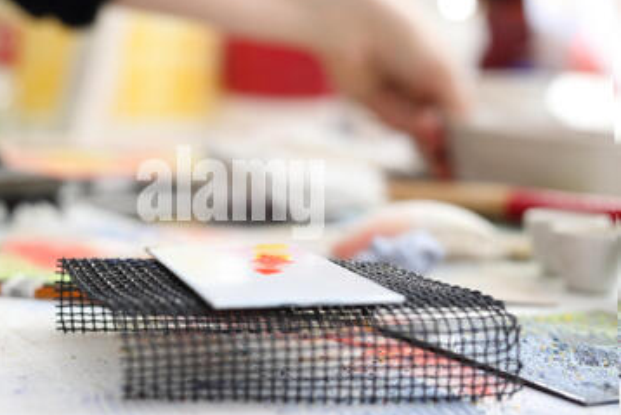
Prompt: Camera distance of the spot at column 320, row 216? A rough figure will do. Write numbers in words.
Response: Thirty-four inches

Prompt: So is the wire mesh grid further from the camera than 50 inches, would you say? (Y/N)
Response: N

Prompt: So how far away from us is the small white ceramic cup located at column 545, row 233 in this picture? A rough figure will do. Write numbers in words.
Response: Twenty-eight inches

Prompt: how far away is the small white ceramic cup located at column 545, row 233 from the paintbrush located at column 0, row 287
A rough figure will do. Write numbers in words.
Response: Eleven inches

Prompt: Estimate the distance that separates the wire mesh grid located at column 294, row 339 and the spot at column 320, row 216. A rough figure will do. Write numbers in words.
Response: Fourteen inches

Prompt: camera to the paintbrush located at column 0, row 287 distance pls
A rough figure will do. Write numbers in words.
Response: Twenty-five inches

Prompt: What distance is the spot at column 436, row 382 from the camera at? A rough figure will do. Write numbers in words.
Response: Twenty-one inches

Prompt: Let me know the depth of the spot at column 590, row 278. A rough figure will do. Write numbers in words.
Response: Twenty-seven inches

